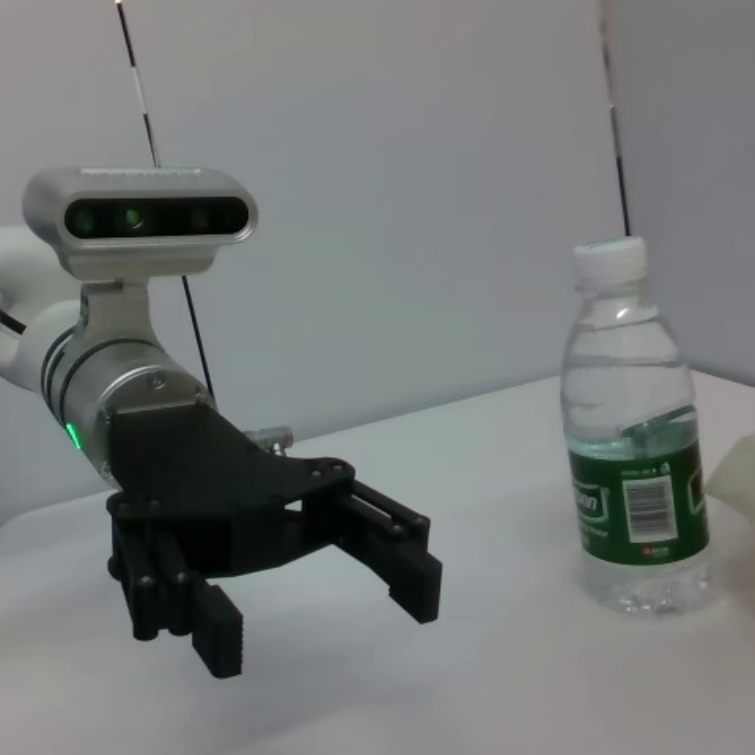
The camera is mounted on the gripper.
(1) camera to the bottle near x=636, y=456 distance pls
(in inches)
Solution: about 17.3 in
